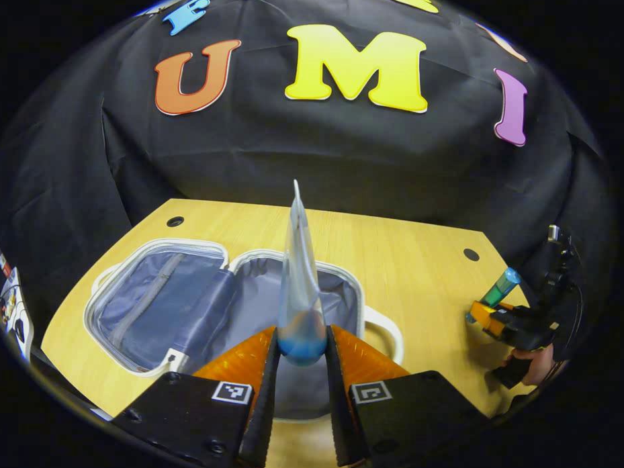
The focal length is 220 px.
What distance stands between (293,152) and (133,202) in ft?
2.186

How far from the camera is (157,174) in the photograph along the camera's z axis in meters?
0.555

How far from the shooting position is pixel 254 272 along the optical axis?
35.4 centimetres

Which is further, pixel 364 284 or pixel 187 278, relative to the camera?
pixel 364 284

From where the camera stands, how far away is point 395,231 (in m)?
0.534

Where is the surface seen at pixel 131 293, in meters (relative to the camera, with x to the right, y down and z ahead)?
(-0.311, 0.114, 0.257)

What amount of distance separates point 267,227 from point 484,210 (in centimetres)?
65.8

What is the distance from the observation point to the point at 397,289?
1.215 feet

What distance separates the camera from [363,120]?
421 mm

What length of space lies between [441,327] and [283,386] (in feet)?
0.914

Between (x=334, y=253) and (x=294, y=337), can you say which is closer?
(x=294, y=337)

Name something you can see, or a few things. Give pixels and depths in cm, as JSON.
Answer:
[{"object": "white-rimmed suitcase", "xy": [228, 309], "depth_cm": 27.1}, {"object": "pale wood-grain table", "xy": [416, 262], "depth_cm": 43.6}]

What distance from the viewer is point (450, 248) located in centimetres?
48.1

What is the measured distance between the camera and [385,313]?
322mm

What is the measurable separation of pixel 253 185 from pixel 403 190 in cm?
40.7

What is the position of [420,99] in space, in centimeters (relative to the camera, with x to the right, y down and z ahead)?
(25.9, -36.6, 36.0)

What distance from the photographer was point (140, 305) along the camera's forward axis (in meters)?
0.242

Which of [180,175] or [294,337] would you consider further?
[180,175]
